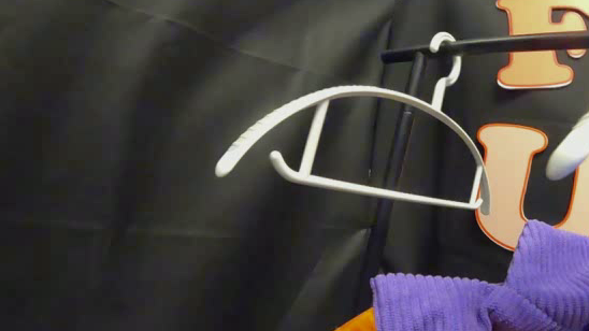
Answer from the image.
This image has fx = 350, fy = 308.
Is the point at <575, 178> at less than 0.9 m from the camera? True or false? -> true
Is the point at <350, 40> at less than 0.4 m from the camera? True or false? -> false
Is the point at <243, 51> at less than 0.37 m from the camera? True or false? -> false
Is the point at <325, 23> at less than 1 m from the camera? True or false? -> true
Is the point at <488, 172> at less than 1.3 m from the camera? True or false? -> true
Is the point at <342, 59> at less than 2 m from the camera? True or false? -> true
